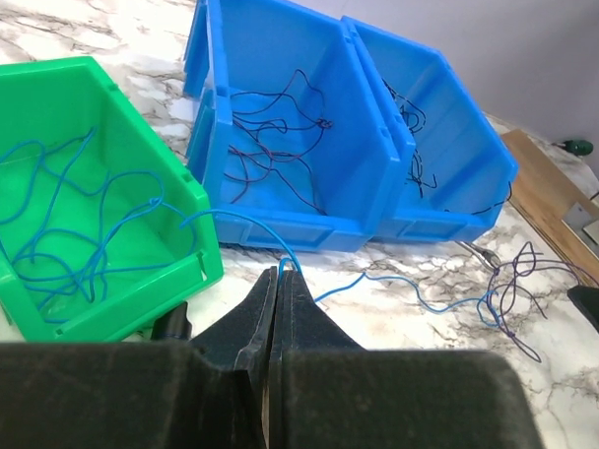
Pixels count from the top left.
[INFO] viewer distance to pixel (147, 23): 46 centimetres
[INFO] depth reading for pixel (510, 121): 79 centimetres
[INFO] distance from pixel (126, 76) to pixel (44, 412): 43 centimetres
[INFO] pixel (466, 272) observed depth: 45 centimetres
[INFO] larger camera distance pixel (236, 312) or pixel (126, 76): pixel (126, 76)
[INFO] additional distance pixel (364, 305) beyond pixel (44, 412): 33 centimetres
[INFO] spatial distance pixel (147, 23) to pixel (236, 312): 47 centimetres
